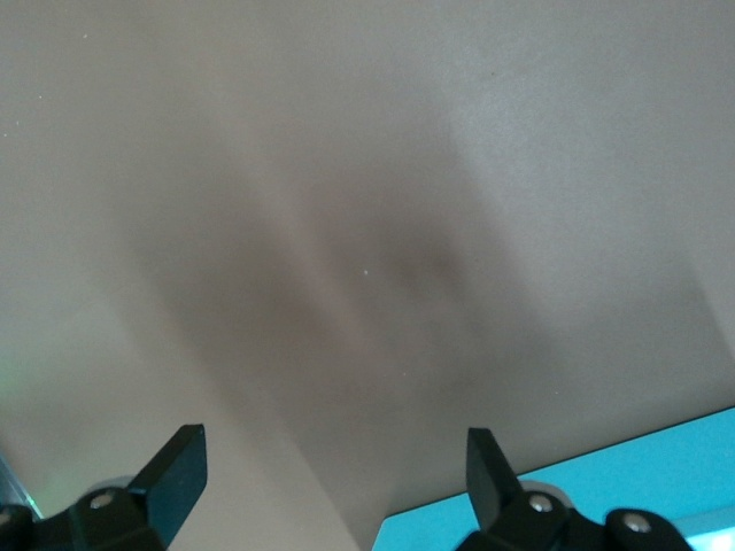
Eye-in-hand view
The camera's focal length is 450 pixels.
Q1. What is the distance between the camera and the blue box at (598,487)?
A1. Estimated at 29.5 centimetres.

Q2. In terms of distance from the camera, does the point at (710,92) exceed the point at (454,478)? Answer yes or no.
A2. No

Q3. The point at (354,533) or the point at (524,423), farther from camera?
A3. The point at (354,533).

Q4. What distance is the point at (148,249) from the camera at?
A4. 37.3 centimetres.

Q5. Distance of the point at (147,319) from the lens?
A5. I'd estimate 39.0 centimetres.

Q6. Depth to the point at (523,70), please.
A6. The camera is 28.6 centimetres from the point at (523,70).

